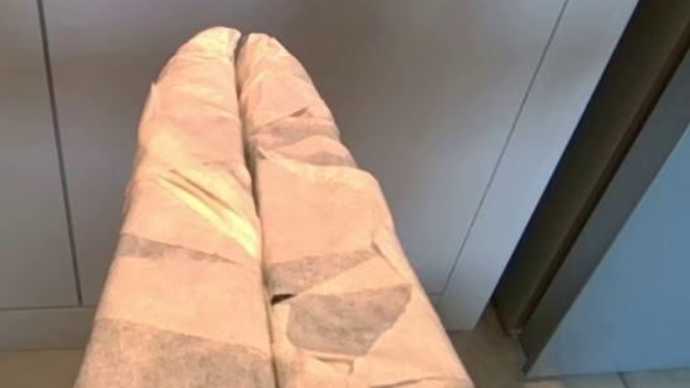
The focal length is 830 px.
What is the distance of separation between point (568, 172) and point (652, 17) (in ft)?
0.739

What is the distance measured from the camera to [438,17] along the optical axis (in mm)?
763

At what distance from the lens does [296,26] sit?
2.402ft

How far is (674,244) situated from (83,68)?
63.5 cm

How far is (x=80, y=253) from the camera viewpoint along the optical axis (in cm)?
93.3

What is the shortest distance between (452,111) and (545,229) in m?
0.283

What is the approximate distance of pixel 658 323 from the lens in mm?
1112

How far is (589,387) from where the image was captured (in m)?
1.218

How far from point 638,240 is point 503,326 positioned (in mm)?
308

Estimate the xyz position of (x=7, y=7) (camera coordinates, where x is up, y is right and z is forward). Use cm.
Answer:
(15.3, -27.9, 64.7)

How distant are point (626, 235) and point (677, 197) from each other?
6.6 cm

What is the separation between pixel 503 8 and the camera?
2.531 ft

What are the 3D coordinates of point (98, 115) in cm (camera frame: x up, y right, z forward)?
(7.3, -23.4, 76.8)

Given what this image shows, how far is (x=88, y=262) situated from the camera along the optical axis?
3.110 ft

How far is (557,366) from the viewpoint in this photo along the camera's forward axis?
3.809 ft

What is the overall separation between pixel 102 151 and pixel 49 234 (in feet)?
0.496

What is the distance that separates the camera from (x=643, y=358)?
1.182m

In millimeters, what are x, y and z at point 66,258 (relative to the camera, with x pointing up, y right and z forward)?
(-76, -320, 937)
